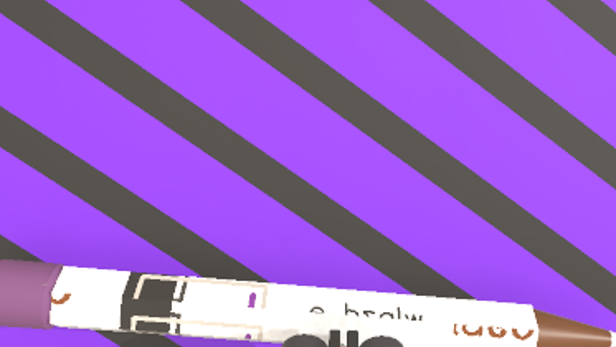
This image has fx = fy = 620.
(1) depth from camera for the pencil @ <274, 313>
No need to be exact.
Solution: ~10 cm
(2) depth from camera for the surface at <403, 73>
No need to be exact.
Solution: ~10 cm
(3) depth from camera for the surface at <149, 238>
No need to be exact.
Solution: ~11 cm
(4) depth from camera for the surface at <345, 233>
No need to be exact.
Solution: ~10 cm
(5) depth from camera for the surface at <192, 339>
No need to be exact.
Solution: ~11 cm
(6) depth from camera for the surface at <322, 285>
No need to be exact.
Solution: ~11 cm
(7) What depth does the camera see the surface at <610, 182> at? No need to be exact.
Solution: ~10 cm
